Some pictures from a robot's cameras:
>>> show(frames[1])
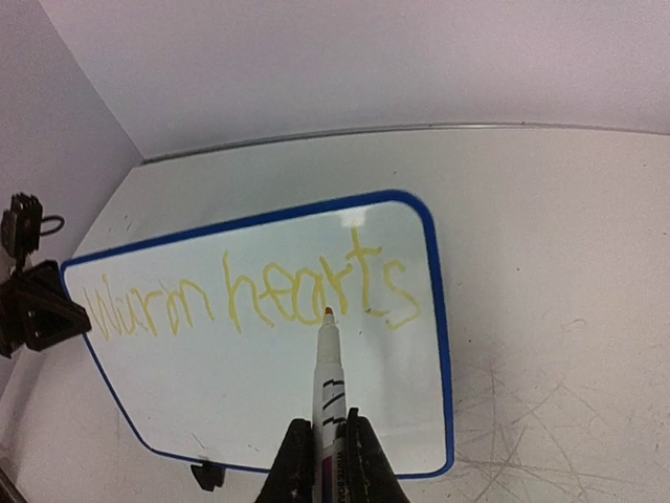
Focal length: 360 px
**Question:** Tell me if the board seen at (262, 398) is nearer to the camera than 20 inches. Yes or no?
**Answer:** yes

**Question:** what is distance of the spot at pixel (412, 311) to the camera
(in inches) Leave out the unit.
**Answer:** 7.4

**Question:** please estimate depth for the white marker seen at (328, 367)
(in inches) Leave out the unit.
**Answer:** 4.4

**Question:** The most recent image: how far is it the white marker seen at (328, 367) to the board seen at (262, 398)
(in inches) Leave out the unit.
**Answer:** 5.9

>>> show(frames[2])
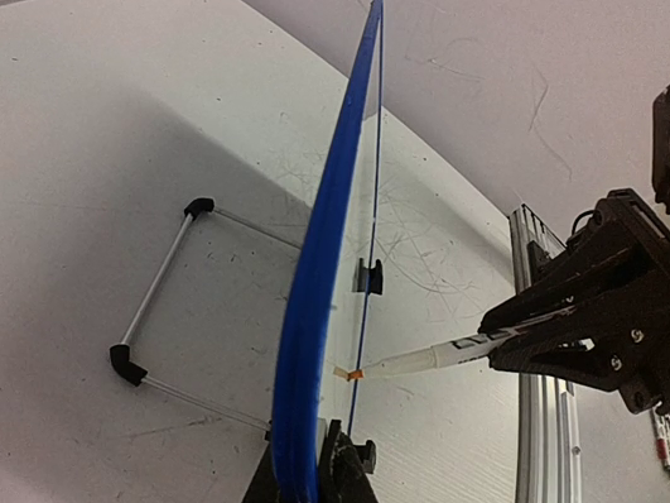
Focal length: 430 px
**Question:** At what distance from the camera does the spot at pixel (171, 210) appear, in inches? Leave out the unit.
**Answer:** 11.9

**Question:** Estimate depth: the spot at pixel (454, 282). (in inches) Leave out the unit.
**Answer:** 18.9

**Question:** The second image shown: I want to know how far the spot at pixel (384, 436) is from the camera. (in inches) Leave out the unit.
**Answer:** 11.6

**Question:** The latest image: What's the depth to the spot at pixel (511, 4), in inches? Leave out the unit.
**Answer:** 22.2

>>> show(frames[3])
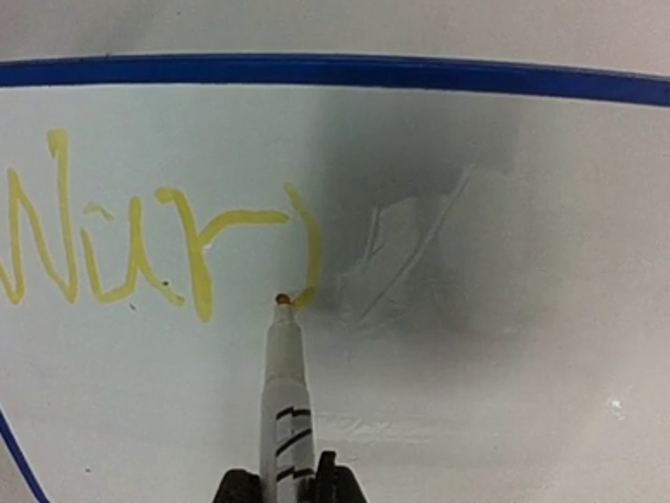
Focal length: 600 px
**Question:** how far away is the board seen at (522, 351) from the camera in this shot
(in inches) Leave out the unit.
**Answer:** 6.0

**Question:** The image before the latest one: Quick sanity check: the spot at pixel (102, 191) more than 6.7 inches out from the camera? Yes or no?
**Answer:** yes

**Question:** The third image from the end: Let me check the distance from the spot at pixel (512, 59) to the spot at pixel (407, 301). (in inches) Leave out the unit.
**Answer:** 17.2

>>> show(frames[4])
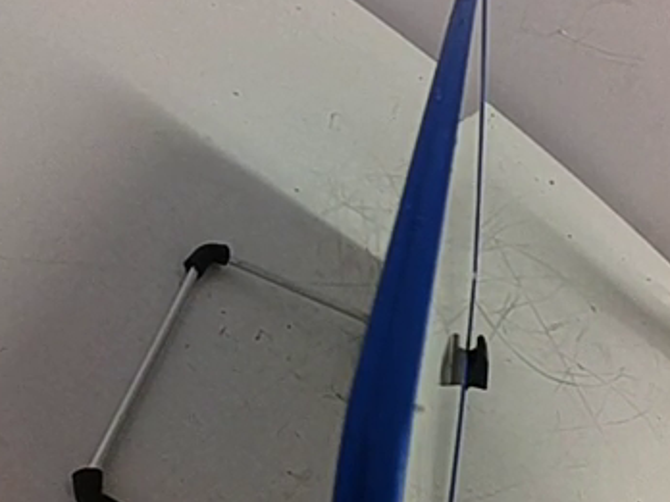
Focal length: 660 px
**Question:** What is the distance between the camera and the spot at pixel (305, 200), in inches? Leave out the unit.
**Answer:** 16.0

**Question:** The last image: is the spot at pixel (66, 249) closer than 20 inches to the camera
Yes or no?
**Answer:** yes

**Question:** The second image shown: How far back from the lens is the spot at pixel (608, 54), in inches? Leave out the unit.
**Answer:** 21.8

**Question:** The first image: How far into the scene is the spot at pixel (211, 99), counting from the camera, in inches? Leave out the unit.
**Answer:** 24.6

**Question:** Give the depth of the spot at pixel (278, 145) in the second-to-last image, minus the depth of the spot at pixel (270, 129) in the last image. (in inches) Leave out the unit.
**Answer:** -12.3

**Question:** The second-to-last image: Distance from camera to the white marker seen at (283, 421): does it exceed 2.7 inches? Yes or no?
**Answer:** yes

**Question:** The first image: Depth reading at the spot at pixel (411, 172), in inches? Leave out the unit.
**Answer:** 18.6

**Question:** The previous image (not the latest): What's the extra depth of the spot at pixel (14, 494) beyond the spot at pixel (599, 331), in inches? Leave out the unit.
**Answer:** 4.7

